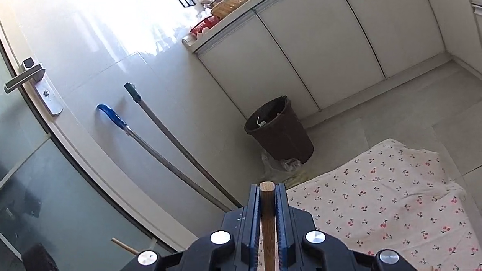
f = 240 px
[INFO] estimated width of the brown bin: 21.3cm
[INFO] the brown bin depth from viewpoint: 107.2cm
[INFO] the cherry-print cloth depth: 42.1cm
